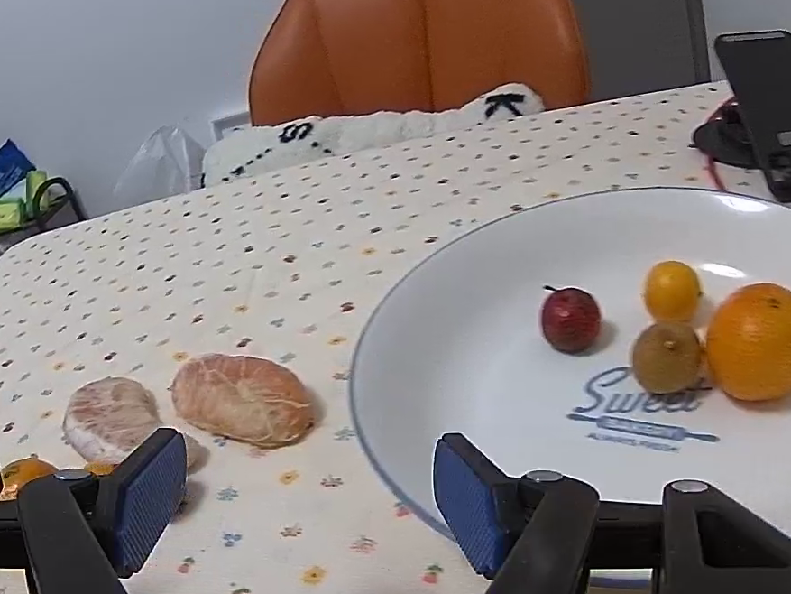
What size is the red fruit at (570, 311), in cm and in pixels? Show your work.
Actual span ≈ 2.6 cm
Edges: (569, 354), (572, 287)
Span in pixels = √((572 - 569)² + (354 - 287)²) = 67 px
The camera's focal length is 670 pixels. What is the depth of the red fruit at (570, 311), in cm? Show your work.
Depth = focal length · actual span / span in pixels = 670 · 2.6 / 67 = 26.0 cm
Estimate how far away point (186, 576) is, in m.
0.22
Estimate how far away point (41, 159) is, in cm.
195.0
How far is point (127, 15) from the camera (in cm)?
170.1
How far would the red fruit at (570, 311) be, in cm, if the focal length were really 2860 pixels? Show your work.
Depth = focal length · actual span / span in pixels = 2860 · 2.6 / 67 = 111.0 cm
